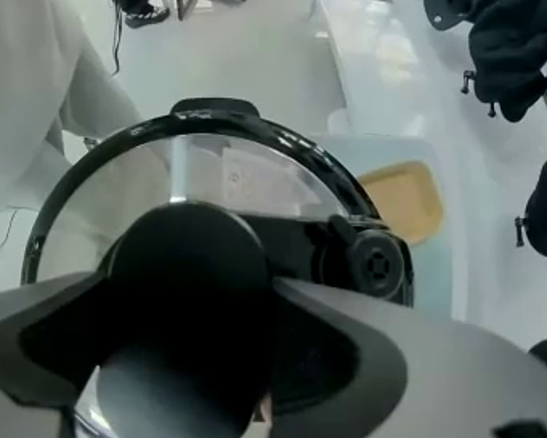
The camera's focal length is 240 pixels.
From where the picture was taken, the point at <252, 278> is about 0.10 metres away.
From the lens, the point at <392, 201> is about 0.41 metres away.
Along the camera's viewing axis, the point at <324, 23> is 1.04 metres out.
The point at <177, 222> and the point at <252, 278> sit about 0.04 metres from each other.
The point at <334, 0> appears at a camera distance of 1.04 metres.
